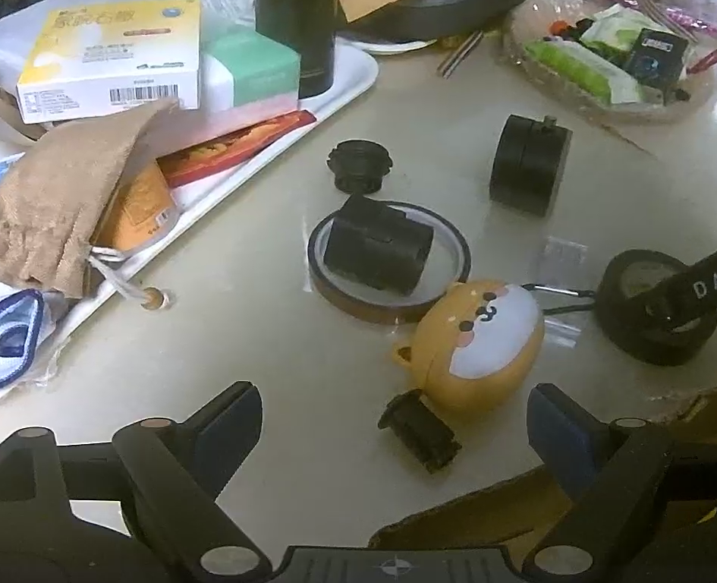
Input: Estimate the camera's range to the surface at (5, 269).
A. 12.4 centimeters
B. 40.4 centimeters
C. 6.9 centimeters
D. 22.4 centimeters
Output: D.
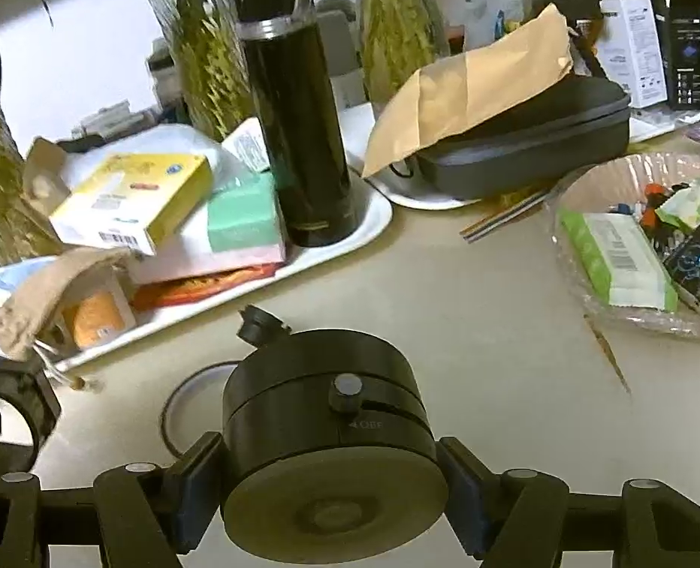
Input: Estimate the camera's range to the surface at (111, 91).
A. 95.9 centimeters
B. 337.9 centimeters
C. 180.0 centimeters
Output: A.
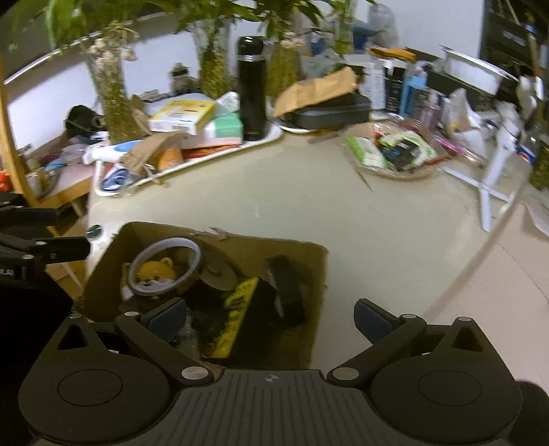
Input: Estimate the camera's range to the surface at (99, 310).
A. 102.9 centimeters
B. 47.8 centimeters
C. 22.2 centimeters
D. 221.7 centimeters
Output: C.
